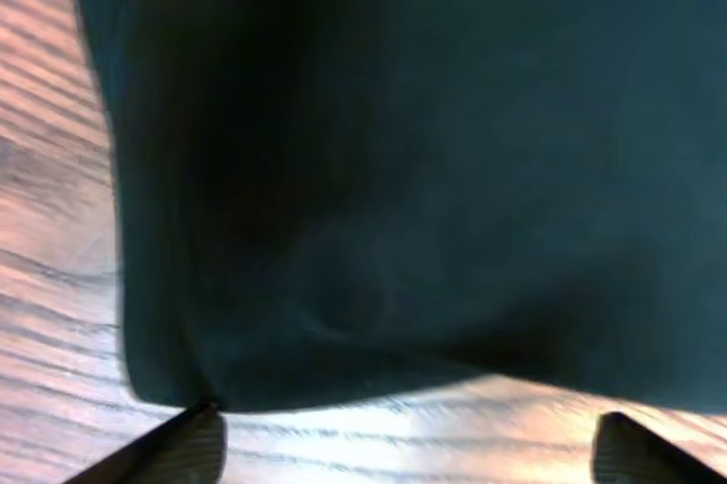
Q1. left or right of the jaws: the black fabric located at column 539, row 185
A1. right

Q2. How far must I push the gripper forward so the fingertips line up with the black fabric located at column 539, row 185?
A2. 24mm

